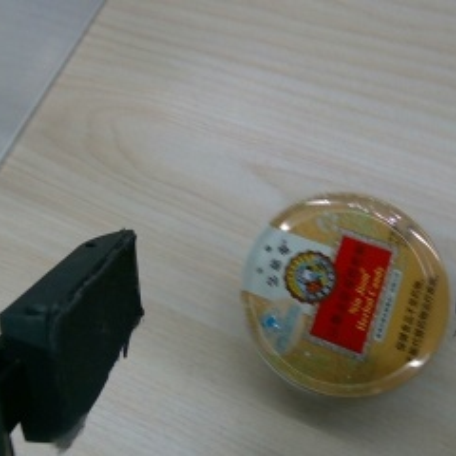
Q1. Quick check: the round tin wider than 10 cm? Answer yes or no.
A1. no

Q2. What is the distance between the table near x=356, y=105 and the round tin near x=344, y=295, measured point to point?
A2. about 9.4 cm

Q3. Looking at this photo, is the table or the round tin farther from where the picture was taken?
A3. the table

